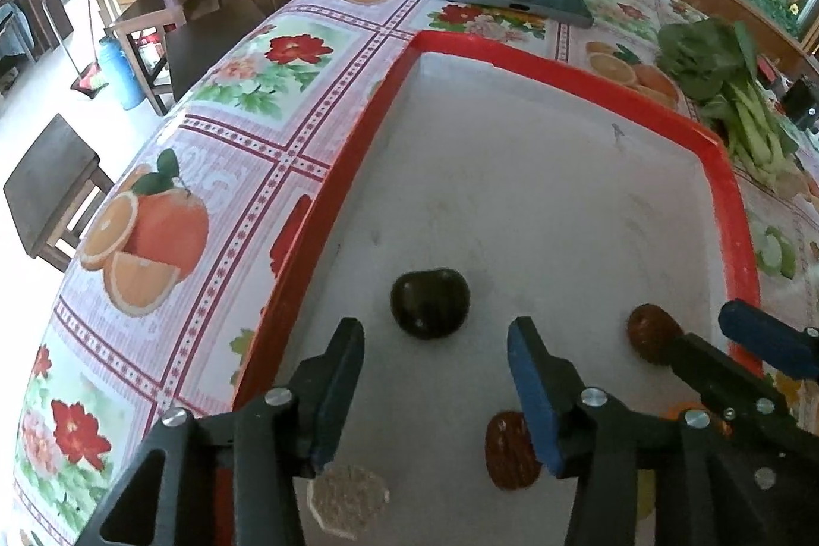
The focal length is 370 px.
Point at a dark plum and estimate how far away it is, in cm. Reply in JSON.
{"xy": [431, 300], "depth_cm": 12.1}
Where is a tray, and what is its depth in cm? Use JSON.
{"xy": [731, 202], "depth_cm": 15.9}
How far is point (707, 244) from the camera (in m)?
0.169
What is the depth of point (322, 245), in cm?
13.4
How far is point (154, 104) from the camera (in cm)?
105.7
